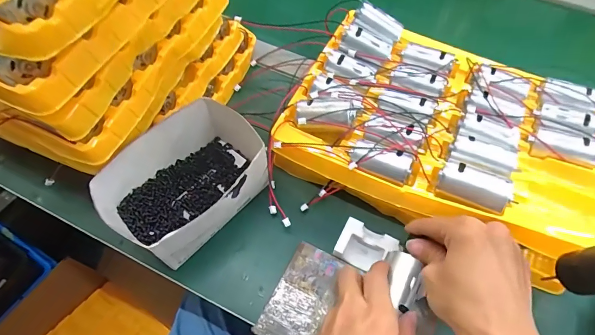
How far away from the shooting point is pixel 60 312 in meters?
0.849

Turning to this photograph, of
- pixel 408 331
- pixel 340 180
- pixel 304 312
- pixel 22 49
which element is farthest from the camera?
pixel 340 180

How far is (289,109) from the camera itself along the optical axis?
0.388 m

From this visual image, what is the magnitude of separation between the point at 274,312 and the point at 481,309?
0.590 ft

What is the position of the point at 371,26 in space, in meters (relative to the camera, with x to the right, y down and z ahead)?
(0.089, -0.170, 0.419)

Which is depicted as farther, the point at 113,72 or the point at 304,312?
the point at 304,312

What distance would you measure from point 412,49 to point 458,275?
0.945ft

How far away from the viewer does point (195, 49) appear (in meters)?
0.407

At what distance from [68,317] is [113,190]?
741mm

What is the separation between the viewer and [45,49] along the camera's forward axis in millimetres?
223

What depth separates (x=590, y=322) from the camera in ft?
1.098

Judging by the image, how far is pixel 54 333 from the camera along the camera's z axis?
843mm

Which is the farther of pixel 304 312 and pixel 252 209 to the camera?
pixel 252 209

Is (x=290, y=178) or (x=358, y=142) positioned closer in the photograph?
(x=358, y=142)

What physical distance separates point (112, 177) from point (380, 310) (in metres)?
0.272

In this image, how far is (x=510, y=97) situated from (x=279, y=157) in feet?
0.875

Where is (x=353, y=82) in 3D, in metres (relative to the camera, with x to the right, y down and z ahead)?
(0.063, -0.096, 0.395)

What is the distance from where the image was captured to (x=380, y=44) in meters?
0.402

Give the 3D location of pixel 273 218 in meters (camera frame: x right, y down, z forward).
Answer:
(-0.026, 0.056, 0.387)

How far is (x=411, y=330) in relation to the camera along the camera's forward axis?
10.75 inches

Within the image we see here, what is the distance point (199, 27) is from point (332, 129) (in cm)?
17.9

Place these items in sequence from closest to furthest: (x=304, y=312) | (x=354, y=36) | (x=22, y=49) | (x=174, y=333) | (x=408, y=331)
(x=22, y=49) → (x=408, y=331) → (x=304, y=312) → (x=354, y=36) → (x=174, y=333)

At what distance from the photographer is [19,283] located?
720 mm
